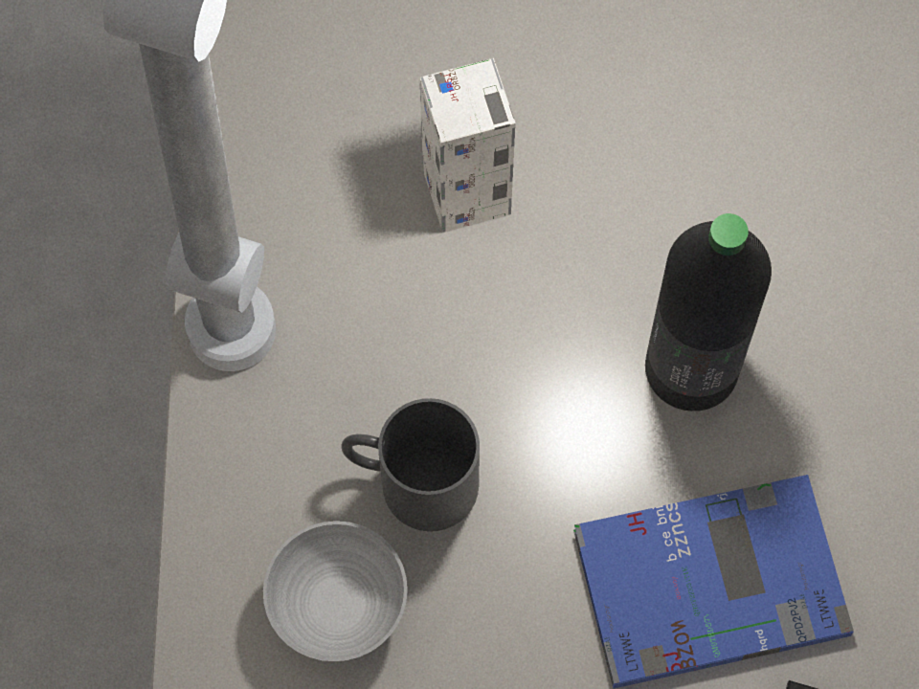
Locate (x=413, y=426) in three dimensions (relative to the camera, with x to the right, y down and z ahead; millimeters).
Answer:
(-42, 73, 1985)

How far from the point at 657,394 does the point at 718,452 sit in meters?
0.078

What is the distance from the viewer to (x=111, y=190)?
3.149 meters

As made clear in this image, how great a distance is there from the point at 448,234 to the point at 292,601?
0.387 meters

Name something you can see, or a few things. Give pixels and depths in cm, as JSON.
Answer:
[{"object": "book", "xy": [711, 581], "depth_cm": 197.2}, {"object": "mug", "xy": [424, 462], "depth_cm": 202.6}]

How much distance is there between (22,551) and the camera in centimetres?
295.7

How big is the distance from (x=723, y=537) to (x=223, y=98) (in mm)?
650

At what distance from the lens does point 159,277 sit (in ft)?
10.173

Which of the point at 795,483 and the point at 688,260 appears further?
the point at 795,483

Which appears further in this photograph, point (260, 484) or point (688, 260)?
point (260, 484)

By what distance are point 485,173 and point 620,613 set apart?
0.416m

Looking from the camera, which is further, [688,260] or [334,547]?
[334,547]

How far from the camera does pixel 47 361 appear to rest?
10.025ft

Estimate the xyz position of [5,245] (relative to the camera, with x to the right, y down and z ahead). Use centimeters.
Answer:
(-64.0, -14.0, 311.9)

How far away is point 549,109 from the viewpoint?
216.1cm

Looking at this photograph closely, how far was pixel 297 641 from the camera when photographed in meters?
1.943

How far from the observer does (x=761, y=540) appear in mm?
1986

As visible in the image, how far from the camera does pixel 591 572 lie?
197.5cm
